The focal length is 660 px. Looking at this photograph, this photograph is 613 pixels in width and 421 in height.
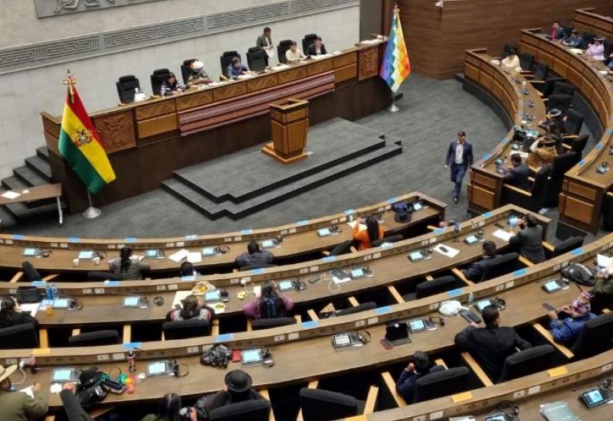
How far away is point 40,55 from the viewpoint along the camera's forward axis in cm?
1002

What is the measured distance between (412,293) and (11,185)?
652 centimetres

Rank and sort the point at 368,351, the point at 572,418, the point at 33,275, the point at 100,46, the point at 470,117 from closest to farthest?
the point at 572,418 → the point at 368,351 → the point at 33,275 → the point at 100,46 → the point at 470,117

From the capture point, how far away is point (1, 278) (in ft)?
23.7

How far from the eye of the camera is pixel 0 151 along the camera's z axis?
9.99 meters

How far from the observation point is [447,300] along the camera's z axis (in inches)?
224

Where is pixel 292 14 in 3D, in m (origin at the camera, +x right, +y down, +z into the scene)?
(-0.29, -4.00, 13.47)

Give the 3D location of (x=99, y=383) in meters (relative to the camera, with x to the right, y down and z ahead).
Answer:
(-1.47, 1.23, 4.73)

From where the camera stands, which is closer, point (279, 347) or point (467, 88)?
point (279, 347)

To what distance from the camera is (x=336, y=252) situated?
694 cm

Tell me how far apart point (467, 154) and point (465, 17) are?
678cm

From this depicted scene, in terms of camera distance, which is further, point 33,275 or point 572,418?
point 33,275

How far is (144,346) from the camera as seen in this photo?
16.8ft

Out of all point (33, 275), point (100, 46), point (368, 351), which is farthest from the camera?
point (100, 46)

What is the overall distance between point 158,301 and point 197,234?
2815 mm

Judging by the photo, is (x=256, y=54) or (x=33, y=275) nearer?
(x=33, y=275)

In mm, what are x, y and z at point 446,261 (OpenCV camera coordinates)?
(1402, 510, 6640)

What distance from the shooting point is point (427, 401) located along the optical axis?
4.32 meters

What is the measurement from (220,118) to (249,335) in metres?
5.77

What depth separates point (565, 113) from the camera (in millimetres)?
11471

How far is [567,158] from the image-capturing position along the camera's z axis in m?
8.84

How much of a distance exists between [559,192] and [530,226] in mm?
2502

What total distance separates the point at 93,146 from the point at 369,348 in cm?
536
